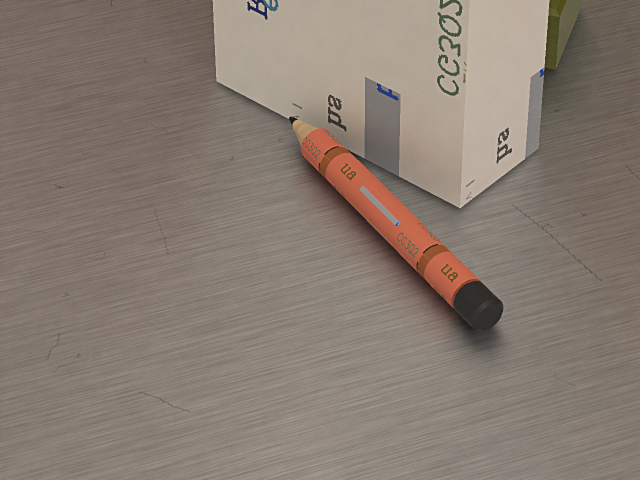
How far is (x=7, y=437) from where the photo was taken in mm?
540

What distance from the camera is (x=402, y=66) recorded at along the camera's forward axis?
0.595m

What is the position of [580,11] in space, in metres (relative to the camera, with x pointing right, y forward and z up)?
(0.085, 0.688, 0.074)

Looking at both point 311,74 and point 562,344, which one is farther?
point 311,74

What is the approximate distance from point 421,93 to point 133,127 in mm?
97

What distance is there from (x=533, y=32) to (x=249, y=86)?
0.097 metres

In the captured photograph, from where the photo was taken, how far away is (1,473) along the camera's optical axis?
530 millimetres

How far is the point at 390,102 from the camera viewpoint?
0.606m

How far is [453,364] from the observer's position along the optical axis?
55.9cm

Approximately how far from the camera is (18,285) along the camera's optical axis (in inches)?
23.04

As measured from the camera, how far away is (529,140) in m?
0.624

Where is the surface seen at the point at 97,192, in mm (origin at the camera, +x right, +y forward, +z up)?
(-65, 617, 14)

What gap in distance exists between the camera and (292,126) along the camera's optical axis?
2.075 ft

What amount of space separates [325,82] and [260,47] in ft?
0.085

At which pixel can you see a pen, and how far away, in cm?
[399, 227], 58.9 cm

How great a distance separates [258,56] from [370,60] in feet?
0.156

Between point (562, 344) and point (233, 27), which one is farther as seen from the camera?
point (233, 27)

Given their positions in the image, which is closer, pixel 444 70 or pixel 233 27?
pixel 444 70
